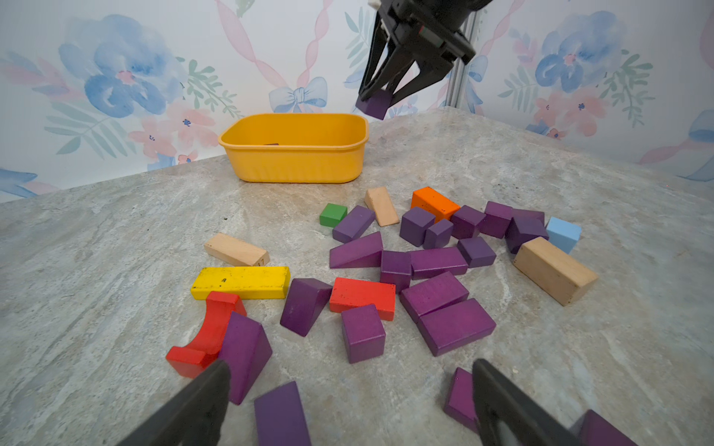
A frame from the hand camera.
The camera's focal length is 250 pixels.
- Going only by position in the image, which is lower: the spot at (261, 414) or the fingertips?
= the spot at (261, 414)
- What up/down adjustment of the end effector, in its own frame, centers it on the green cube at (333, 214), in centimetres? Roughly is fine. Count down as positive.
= 5
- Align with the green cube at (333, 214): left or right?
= left
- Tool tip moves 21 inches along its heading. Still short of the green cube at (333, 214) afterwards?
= no
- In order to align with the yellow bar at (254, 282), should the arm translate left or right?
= left
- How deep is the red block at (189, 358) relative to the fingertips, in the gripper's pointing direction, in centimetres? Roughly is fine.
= 6
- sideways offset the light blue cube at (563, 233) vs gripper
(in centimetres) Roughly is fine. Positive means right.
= 23
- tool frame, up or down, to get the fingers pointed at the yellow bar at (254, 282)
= down
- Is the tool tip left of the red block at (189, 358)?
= no
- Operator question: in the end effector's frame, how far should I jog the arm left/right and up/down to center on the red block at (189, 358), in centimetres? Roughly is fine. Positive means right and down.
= (-12, 7)
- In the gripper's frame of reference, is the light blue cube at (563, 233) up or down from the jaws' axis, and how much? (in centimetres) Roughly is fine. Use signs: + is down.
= 4
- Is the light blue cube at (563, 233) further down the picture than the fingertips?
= no
